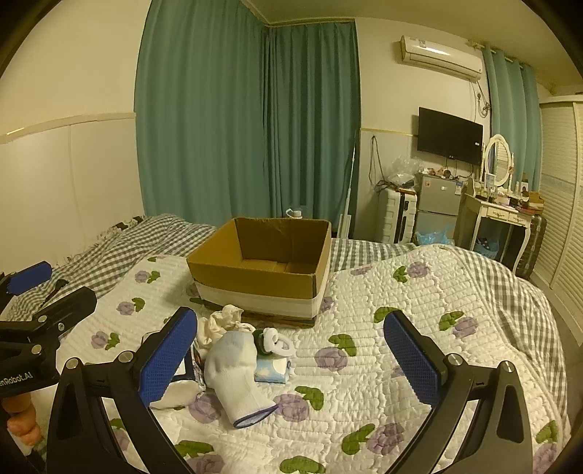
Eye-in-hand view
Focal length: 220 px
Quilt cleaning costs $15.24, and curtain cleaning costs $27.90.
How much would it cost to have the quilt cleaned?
$15.24
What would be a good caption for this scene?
An open cardboard box and a small pile of soft items rest on a floral quilt in a bedroom.
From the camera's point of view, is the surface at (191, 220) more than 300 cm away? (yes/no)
no
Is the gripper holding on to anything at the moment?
No, nothing
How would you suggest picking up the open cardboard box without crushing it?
Grip a side wall gently
